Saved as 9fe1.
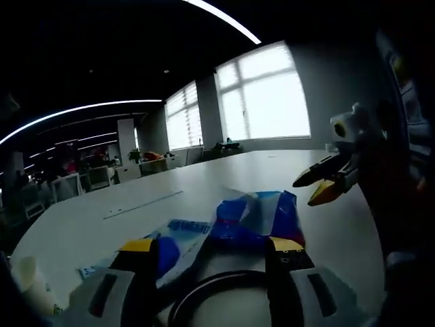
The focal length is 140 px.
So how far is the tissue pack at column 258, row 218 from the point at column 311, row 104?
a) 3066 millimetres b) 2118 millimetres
b
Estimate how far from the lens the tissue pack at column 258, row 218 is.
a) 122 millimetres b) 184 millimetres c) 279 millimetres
b
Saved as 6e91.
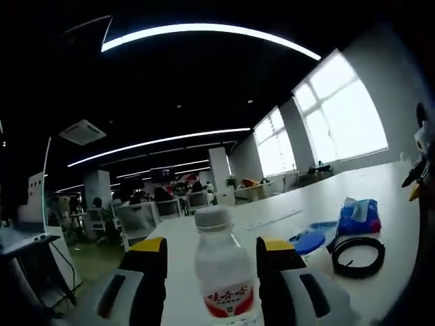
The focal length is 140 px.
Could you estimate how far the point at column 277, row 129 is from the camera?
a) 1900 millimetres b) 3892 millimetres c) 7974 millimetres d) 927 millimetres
b
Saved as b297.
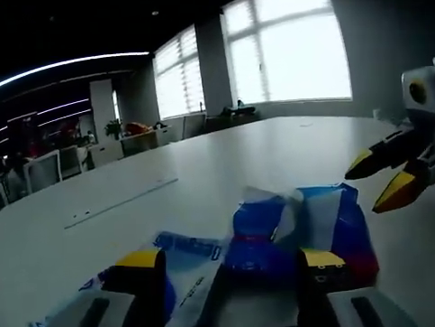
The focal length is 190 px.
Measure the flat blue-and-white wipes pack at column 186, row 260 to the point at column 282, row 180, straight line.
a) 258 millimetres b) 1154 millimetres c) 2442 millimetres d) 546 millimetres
a
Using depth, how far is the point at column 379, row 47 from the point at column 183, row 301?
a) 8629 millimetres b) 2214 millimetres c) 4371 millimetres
b
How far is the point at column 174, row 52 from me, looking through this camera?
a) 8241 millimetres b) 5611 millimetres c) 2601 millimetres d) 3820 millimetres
d
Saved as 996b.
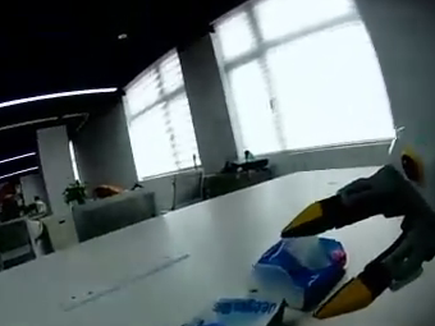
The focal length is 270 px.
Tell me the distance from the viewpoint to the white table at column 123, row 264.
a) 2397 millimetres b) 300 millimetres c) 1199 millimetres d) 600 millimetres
d
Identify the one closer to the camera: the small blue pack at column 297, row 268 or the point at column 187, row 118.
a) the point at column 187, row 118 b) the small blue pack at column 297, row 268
b
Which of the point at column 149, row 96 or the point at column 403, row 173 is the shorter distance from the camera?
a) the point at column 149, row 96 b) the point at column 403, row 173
b
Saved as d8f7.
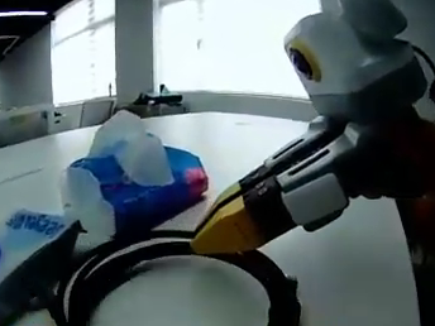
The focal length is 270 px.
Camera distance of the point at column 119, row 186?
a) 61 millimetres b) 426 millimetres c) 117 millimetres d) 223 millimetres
d
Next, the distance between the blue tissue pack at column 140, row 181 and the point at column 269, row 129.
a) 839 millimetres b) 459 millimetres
a
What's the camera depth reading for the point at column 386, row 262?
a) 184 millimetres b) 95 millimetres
a
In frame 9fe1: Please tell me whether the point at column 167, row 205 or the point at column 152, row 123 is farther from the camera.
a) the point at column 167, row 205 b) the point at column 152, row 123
b
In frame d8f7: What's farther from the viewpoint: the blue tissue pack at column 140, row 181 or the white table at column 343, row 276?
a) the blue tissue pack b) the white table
a
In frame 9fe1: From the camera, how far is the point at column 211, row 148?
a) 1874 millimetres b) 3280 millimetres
b
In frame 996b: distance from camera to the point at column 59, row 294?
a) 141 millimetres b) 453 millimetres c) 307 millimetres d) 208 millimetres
b
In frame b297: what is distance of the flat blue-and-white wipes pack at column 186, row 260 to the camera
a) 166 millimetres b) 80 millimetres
a
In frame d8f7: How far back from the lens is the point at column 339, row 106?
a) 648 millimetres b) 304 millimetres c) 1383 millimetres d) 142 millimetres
d
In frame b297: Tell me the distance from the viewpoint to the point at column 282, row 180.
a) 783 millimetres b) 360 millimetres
b
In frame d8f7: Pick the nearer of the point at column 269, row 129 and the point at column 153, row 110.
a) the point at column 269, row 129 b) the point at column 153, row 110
a
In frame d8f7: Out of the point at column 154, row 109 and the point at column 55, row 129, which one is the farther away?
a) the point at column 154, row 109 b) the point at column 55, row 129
a
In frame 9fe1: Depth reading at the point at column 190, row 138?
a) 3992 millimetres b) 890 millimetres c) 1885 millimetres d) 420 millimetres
a
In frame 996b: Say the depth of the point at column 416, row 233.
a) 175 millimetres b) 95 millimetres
a
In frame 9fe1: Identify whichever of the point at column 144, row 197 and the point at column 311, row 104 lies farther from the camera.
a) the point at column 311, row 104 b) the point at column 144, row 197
a
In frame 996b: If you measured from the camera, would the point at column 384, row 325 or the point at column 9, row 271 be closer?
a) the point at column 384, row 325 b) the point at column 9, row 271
a
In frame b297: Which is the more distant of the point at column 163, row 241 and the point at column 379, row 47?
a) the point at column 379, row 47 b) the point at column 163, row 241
a
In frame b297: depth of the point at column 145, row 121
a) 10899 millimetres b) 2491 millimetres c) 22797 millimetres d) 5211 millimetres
d
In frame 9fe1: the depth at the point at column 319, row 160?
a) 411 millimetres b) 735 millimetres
b
